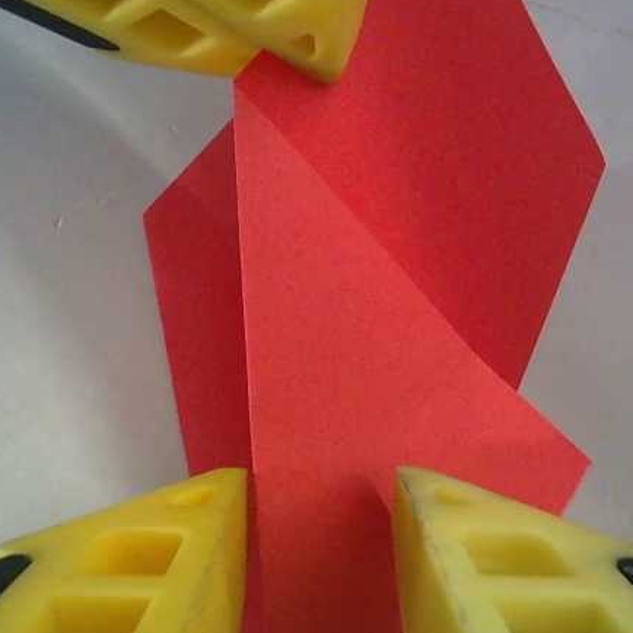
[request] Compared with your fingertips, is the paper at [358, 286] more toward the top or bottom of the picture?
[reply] Top
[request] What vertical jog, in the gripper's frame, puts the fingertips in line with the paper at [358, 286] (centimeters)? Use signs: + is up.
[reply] 2.7
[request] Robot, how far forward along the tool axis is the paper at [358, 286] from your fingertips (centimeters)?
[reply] 2.3
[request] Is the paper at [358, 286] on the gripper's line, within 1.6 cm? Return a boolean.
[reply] False
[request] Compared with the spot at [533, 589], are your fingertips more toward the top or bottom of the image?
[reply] Top
